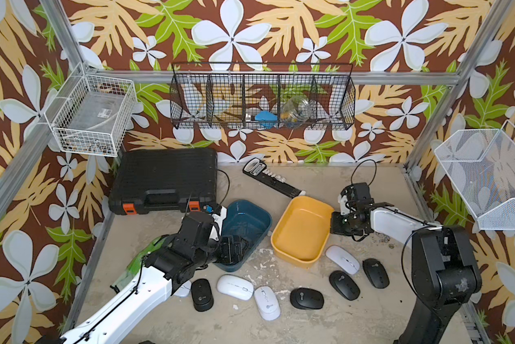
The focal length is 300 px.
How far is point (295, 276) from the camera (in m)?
0.939
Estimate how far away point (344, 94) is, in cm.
97.5
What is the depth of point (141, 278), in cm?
52.9
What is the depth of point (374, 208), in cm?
72.3
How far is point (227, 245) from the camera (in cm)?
70.8
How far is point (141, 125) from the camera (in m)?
1.119
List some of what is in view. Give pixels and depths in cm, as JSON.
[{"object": "black tool case", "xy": [151, 179], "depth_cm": 108.9}, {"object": "white mesh basket", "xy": [497, 175], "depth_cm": 82.1}, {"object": "black wire basket", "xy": [232, 95], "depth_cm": 98.8}, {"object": "blue lid in basket", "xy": [267, 119], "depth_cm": 95.4}, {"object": "clear glass jar", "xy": [295, 113], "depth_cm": 89.1}]
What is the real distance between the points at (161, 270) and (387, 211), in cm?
50.9
